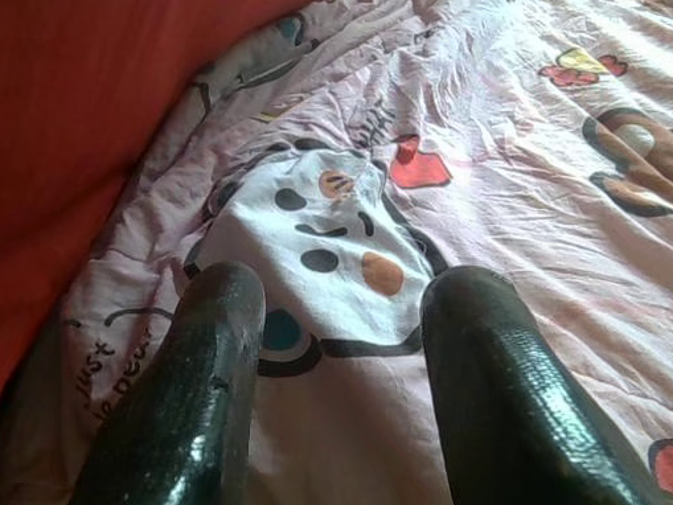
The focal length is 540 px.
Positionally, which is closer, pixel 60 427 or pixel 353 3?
pixel 60 427

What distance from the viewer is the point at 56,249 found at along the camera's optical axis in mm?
346

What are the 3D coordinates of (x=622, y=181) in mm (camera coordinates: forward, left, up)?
(460, -238, 59)

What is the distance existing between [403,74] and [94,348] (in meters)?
0.361

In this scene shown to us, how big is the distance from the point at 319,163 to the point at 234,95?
213 millimetres

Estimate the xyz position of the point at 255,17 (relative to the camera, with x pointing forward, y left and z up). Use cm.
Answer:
(52.9, 8.2, 23.3)

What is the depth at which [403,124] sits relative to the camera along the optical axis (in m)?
0.468

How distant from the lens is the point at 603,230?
39.6 cm

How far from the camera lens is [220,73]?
0.570 meters

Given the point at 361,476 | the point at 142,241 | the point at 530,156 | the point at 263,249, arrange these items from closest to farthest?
the point at 361,476 → the point at 263,249 → the point at 142,241 → the point at 530,156

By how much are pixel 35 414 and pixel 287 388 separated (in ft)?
0.646

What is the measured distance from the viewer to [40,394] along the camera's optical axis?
352 millimetres

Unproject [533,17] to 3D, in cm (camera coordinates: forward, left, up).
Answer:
(67.5, -24.0, 28.8)

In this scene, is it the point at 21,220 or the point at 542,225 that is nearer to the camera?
the point at 21,220

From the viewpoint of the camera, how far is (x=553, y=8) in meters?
0.713

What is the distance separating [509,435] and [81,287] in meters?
0.355

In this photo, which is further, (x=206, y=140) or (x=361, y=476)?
(x=206, y=140)

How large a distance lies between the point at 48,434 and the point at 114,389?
8.2cm

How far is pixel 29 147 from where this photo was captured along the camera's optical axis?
0.777ft

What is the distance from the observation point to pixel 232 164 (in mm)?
416

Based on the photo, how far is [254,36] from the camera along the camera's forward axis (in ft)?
1.960

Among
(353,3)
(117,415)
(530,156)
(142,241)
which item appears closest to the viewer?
(117,415)

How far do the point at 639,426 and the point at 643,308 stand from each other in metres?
0.095
